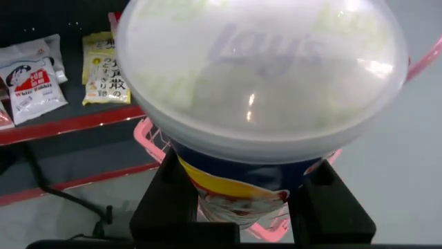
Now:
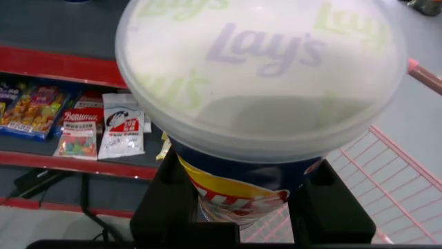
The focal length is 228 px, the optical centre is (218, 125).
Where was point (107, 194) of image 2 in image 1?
[63, 167]
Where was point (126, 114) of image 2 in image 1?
[27, 68]
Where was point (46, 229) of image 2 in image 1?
[12, 222]
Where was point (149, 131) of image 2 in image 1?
[65, 79]
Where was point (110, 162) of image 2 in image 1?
[31, 124]
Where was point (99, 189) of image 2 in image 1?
[52, 165]
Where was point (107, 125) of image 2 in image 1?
[9, 86]
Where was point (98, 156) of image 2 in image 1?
[14, 122]
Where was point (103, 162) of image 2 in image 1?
[24, 126]
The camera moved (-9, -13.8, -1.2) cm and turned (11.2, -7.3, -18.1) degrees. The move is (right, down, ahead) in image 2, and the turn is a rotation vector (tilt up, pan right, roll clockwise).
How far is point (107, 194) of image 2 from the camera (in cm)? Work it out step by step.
In image 1: (63, 167)
Lens distortion: small
Without the rotation = (63, 167) rotated by (-11.2, 7.3, 18.1) degrees = (86, 164)
Disparity in y = 164 − 194 = -30 px
Pixels from centre = 164 − 125 = 39 px
Depth = (focal length × move down − pixels from centre × move ahead) ÷ disparity = (228 × (-13.8) − 39 × (-1.2)) ÷ (-30) = (-3146.4 − (-46.8)) ÷ (-30) = -3099.6 ÷ (-30) = 103.3 cm
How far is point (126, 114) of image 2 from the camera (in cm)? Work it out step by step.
In image 1: (27, 68)
Lens distortion: small
Without the rotation = (27, 68) rotated by (-11.2, 7.3, 18.1) degrees = (95, 71)
Disparity in y = 71 − 114 = -43 px
Pixels from centre = 71 − 125 = -54 px
Depth = (focal length × move down − pixels from centre × move ahead) ÷ disparity = (228 × (-13.8) − (-54) × (-1.2)) ÷ (-43) = (-3146.4 − 64.8) ÷ (-43) = -3211.2 ÷ (-43) = 74.7 cm
